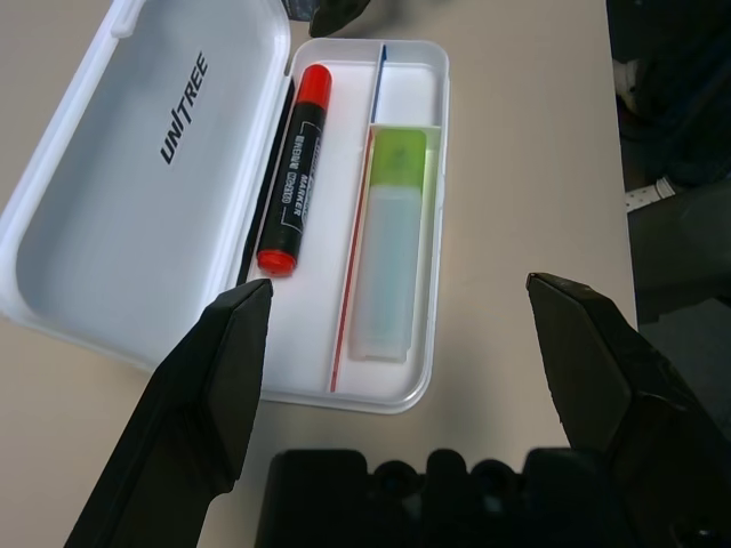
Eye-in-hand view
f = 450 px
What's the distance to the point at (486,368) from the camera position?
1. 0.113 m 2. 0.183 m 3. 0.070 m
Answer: 2
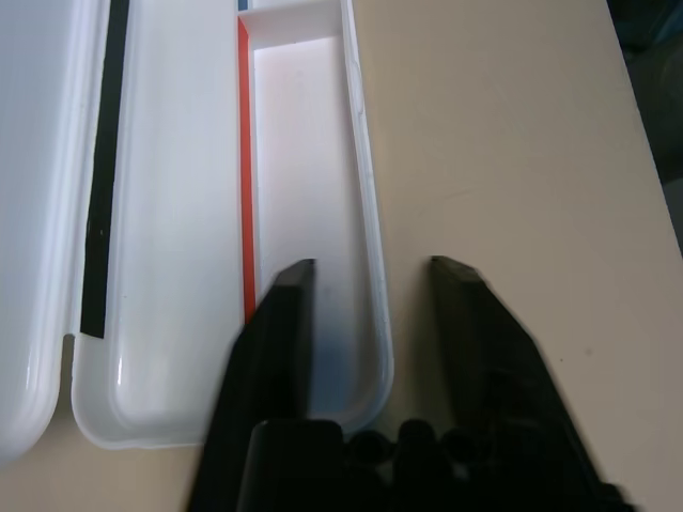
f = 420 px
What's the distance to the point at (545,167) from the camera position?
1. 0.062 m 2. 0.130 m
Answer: 2
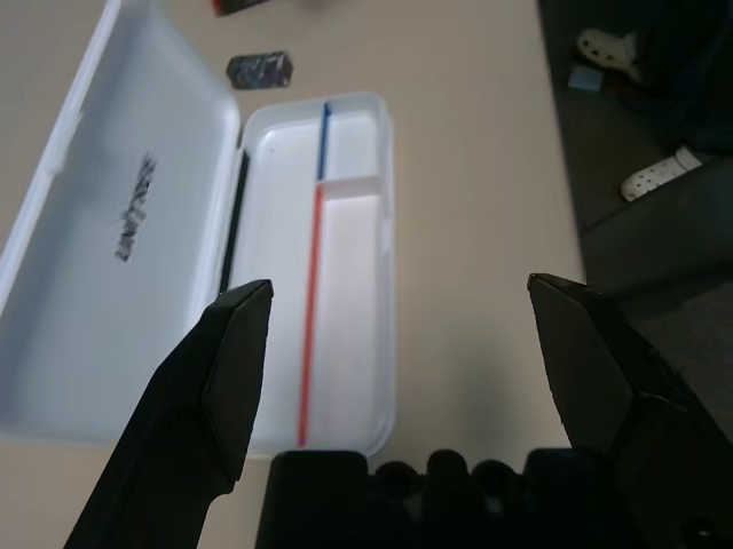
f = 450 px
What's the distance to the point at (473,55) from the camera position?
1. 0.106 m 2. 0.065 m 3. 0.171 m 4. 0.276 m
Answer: 4
